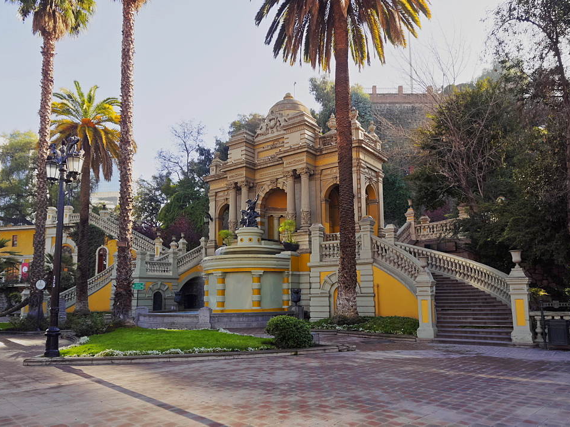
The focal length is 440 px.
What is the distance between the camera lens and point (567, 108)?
14345 mm

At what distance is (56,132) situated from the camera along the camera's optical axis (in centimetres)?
2774

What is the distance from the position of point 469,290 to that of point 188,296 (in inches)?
776

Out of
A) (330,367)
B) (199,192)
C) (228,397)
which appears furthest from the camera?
(199,192)

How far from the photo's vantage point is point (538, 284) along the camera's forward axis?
62.2 feet

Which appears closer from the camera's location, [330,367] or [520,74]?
[330,367]

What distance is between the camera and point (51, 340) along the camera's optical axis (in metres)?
11.0

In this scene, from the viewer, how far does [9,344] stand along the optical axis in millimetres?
16345

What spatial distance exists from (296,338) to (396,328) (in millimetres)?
5621

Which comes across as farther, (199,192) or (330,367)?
(199,192)

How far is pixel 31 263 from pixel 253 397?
2135 centimetres

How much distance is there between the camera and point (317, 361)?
10333 mm

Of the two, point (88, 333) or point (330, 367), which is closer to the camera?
point (330, 367)

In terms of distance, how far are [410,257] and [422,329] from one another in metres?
3.51

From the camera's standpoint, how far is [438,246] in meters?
24.7

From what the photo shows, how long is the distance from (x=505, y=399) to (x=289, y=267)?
55.2 feet

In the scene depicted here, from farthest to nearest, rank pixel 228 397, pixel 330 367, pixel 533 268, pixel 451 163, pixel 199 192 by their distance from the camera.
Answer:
pixel 199 192
pixel 451 163
pixel 533 268
pixel 330 367
pixel 228 397

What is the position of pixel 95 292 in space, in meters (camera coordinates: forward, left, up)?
(29.66, 12.79, -5.34)

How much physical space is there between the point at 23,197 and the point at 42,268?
35.5 meters

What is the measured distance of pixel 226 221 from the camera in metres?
36.5

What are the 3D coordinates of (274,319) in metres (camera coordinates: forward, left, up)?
(12.21, 0.30, -2.96)

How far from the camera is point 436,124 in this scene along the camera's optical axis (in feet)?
79.2

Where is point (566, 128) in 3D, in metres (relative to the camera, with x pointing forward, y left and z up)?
(14.54, -9.29, 2.80)
